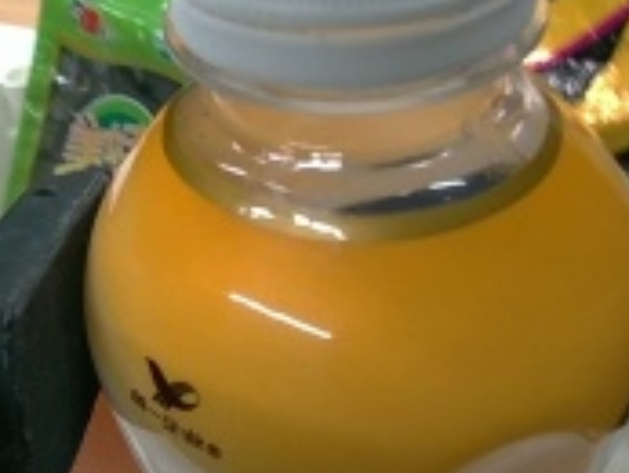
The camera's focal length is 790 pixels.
Q1. Less than 3 centimetres from the camera: is that where point <350, 198> is?
A1. nope

Q2. Guess how far point <627, 460> is from the lens. Round it.
A2. about 26 centimetres

Q3. So how far away from us is point <45, 423> in this picture? Round it.
A3. about 8 centimetres

Q4. How far back from the lens is point <372, 318>? Round it.
A4. about 6 centimetres

Q5. What's the range from the camera to point <230, 292>? Round it.
A5. about 7 centimetres

